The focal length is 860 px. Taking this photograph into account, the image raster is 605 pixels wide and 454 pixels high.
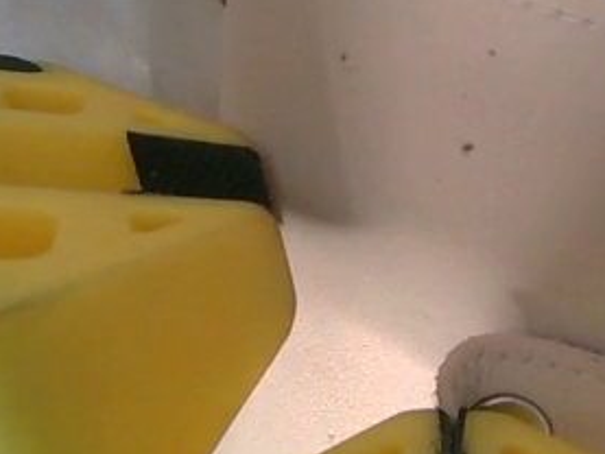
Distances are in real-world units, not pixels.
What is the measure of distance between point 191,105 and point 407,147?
5.1 centimetres

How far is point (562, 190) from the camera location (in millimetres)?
88

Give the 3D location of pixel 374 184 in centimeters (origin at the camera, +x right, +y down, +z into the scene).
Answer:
(0.9, -0.5, 10.4)

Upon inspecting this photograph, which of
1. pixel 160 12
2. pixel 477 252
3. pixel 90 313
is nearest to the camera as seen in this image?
pixel 90 313

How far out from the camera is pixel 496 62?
8.7 cm

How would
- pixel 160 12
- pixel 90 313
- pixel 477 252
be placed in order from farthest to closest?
pixel 160 12, pixel 477 252, pixel 90 313

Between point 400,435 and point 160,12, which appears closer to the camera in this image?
point 400,435

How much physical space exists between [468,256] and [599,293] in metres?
0.016

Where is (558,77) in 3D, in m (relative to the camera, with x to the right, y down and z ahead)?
(0.026, -0.015, 0.084)

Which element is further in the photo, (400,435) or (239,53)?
(239,53)

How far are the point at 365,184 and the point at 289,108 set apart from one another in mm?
14

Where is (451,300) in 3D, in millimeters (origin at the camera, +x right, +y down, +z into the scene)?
(18, 9, 103)

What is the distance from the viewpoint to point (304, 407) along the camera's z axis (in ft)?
0.419

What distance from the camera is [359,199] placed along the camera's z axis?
0.107 meters

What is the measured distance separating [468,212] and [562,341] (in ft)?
0.058

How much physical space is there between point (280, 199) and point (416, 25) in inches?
1.31

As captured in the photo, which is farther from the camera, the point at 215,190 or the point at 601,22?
the point at 215,190

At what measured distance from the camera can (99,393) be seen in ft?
0.259

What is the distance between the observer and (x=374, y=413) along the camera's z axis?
0.388ft

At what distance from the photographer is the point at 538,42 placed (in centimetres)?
8.4

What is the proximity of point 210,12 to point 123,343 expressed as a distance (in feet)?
0.212

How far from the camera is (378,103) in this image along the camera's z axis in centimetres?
9.9

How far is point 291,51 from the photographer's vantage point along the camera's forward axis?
10.4 centimetres
